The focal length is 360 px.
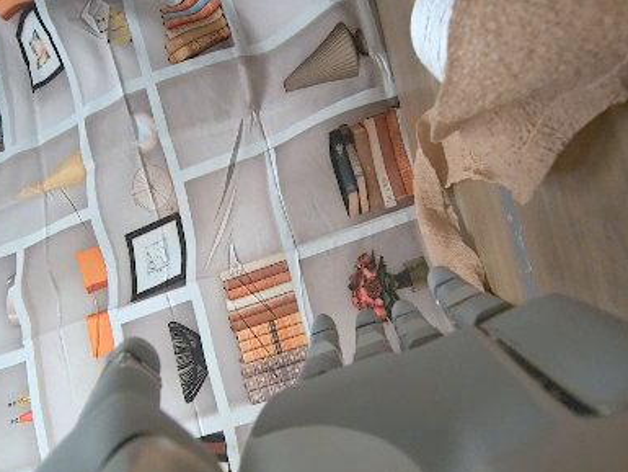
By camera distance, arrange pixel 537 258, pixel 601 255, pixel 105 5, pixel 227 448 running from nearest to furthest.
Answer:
1. pixel 601 255
2. pixel 537 258
3. pixel 227 448
4. pixel 105 5

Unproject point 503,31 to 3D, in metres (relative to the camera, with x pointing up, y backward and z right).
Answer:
(0.050, -0.102, 0.051)

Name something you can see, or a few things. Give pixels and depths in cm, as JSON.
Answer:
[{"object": "tan fabric", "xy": [581, 57], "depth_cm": 10.1}]

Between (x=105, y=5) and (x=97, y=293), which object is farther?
(x=105, y=5)

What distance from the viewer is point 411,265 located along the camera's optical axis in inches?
20.09

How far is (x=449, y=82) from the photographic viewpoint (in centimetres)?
11.3

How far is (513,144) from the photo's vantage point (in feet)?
0.484

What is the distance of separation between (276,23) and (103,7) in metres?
0.294

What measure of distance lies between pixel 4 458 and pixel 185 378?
0.327 meters

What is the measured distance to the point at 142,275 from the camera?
56.8 cm

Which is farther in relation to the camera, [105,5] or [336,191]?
[105,5]

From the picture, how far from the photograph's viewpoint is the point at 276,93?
58.6cm

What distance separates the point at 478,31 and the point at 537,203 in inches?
5.79

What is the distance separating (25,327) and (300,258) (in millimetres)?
466

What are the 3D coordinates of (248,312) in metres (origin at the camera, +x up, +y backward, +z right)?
(-0.105, -0.530, -0.097)

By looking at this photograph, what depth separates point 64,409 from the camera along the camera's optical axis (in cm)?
54.9

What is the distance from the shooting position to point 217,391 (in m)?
0.518

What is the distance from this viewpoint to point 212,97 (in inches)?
23.10
